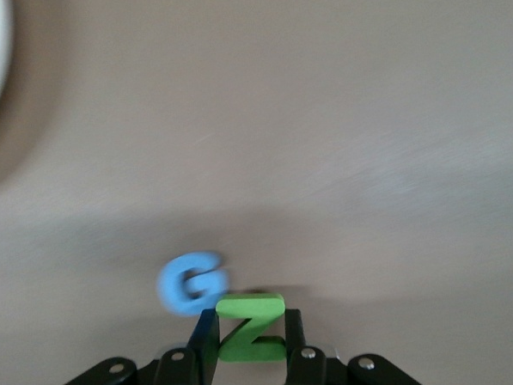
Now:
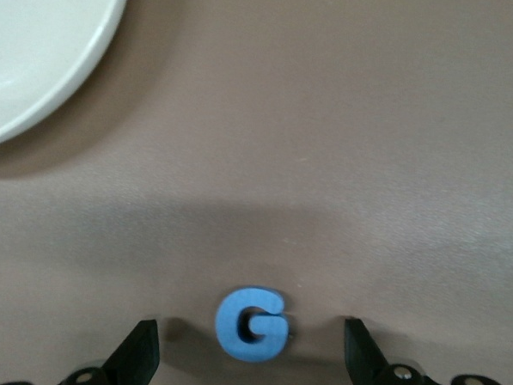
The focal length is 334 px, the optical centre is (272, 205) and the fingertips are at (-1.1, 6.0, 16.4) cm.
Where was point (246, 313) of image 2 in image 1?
[186, 275]
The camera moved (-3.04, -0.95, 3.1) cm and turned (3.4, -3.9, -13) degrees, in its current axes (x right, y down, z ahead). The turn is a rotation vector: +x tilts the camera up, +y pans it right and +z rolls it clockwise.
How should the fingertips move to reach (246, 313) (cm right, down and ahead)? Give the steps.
In image 1: (186, 275)
Lens distortion: small
With the camera's turn undone = (186, 275) rotated by (-3.4, 3.9, 13) degrees = (193, 276)
Shift in x = 193 - 246 = -53 px
Pixels from centre = 193 - 272 = -79 px
Depth = (focal length * move right - pixels from centre * move ahead) / shift = (334 * (-3.04) - (-79) * 3.1) / (-53) = (-1015.36 - (-244.9)) / (-53) = -770.46 / (-53) = 14.5 cm
Right of the camera = (x - centre x) * depth / focal length = (246 - 272) * 14.5 / 334 = -1.1 cm
Down from the camera = (y - centre y) * depth / focal length = (313 - 205) * 14.5 / 334 = 4.7 cm
Offset = (right, down, depth) - fingertips = (-1.1, 4.7, 14.5) - (-1.1, 6.0, 16.4) = (0.0, -1.3, -1.9) cm
Would closing now pinch that exact spot? maybe
